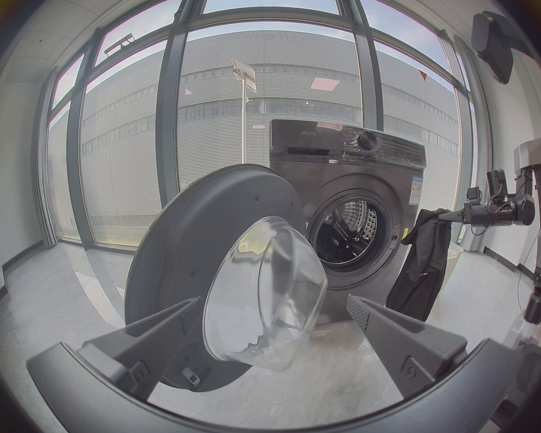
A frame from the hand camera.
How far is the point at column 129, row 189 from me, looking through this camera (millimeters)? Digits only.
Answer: 1015
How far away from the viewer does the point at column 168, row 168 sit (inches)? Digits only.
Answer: 38
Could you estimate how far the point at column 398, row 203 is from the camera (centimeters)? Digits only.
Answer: 47
